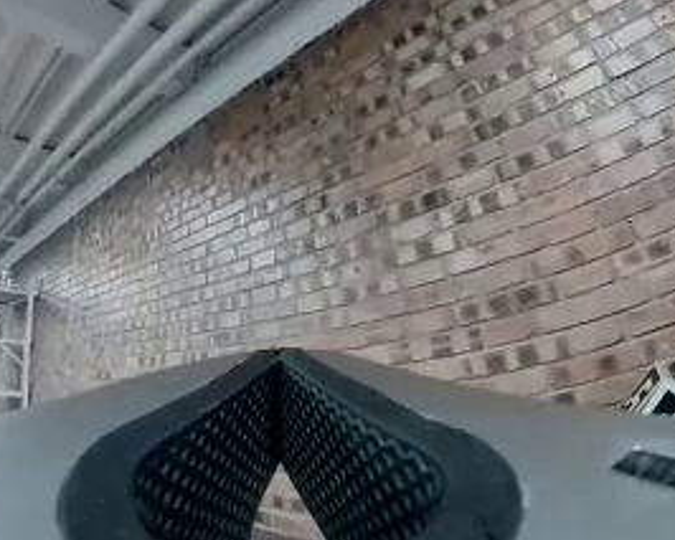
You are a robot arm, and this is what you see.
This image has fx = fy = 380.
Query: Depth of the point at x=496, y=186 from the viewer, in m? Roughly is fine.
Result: 0.95 m
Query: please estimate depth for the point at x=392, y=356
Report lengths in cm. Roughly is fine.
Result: 108 cm
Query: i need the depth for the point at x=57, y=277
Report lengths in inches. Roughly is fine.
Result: 105 in
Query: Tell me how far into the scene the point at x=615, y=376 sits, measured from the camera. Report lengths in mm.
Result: 781 mm
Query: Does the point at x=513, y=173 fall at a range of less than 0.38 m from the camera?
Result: no
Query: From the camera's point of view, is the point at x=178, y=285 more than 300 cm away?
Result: no
